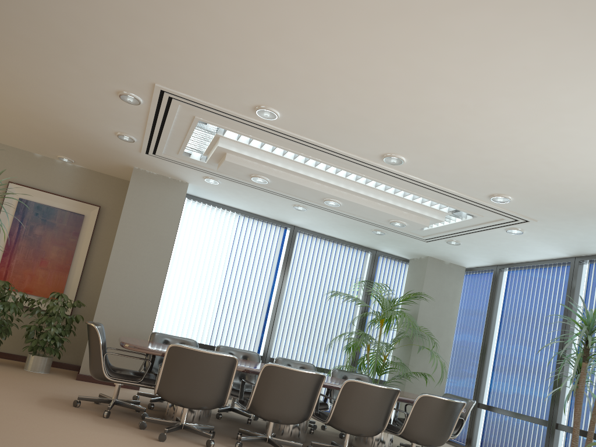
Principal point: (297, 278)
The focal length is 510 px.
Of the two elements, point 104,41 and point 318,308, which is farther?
point 318,308

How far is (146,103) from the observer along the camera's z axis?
5012 millimetres

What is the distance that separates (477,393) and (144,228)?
572cm

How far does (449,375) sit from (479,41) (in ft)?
23.2

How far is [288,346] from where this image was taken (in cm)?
878

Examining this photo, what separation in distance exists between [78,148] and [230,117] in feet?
10.3

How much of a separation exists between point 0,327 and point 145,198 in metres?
2.54

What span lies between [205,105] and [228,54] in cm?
98

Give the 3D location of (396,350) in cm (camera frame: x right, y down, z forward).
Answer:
(175, 129, 912)

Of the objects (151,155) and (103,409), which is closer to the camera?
(103,409)

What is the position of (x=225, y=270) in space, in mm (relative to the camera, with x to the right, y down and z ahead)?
(-1190, -127, 8431)

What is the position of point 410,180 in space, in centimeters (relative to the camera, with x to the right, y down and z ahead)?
(121, -105, 550)

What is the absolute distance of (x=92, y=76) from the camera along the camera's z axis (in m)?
4.66

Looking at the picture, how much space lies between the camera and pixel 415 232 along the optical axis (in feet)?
24.8

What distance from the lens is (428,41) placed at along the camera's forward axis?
317cm

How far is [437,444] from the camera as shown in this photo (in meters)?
5.45

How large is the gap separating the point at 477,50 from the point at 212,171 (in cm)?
415

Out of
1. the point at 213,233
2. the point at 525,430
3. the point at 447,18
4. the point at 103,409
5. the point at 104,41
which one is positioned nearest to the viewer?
the point at 447,18

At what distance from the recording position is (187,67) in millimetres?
4130

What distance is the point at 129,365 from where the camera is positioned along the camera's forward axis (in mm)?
7116

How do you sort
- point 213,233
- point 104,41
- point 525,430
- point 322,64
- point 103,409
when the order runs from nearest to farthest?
point 322,64
point 104,41
point 103,409
point 525,430
point 213,233

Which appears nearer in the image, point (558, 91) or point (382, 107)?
point (558, 91)

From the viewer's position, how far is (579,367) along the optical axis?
19.1 ft
